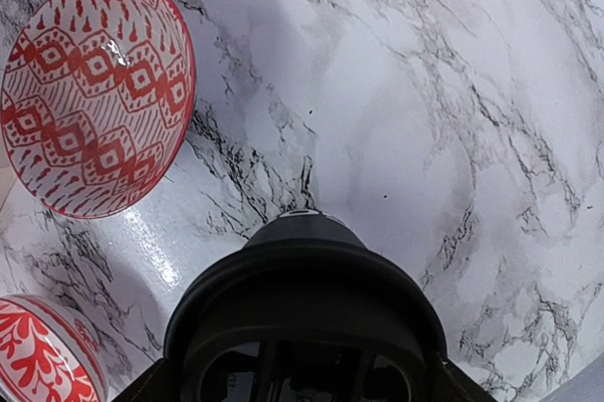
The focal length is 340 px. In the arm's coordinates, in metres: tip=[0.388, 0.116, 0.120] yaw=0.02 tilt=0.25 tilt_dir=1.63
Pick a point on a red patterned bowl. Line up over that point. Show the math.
Red patterned bowl: pixel (43, 347)
Where the gripper would land: (301, 379)
Gap right in the picture ≈ -0.207 m
Gap up in the picture ≈ -0.081 m (measured parallel to the ground, though from here the point appears above the landing spot)
Picture right, in the arm's axes = (cos(yaw), sin(yaw)) = (cos(0.02), sin(0.02)) = (1.000, 0.020)
Picture up, in the arm's axes = (-sin(yaw), cos(yaw)) = (-0.020, 1.000)
Move = gap right × picture right + gap up × picture up = -0.207 × (1.000, 0.020) + (-0.081) × (-0.020, 1.000) = (-0.205, -0.085) m
New position = tip + move = (0.388, 0.116) + (-0.205, -0.085) = (0.183, 0.031) m
Length of the move = √((-0.205)² + (-0.085)²) = 0.222 m
Already lined up (within 0.02 m)? 0.222 ≥ 0.02, so no
